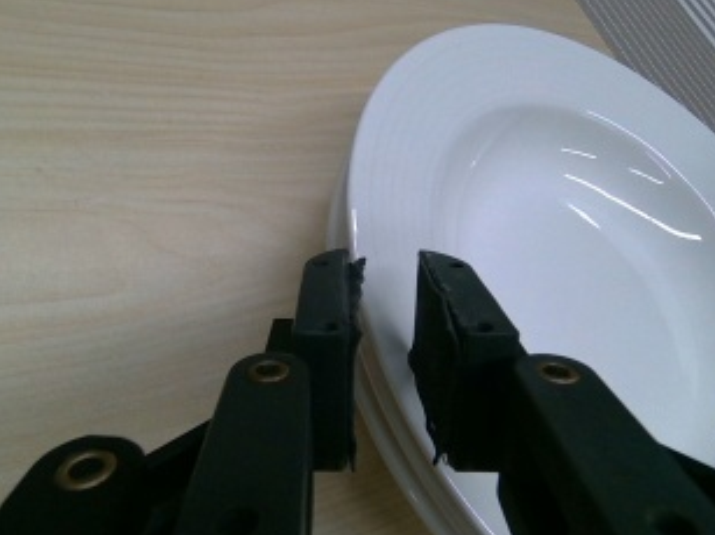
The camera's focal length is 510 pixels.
Give an estimate of the distance between the top plate @ (571, 224) and the spot at pixel (669, 224).
1) 4.6 cm
2) 2.2 cm
=> 1
Say which is more distant from the camera: the spot at pixel (483, 457) or the spot at pixel (669, 224).
1) the spot at pixel (669, 224)
2) the spot at pixel (483, 457)
=> 1
Give me the range from the camera to the spot at pixel (657, 252).
1) 46.6 cm
2) 21.4 cm
=> 2
For this image, determine the depth of the top plate @ (571, 224).
1) 10.3 cm
2) 2.6 cm
3) 20.6 cm
4) 5.2 cm
=> 3
Checking: how far is the spot at pixel (639, 324) from my camera right now?
1) 58.1 cm
2) 20.2 cm
3) 34.3 cm
4) 11.9 cm
=> 2
Depth to the spot at pixel (61, 259), please.
1) 23.2 cm
2) 59.5 cm
3) 37.2 cm
4) 14.5 cm
=> 4
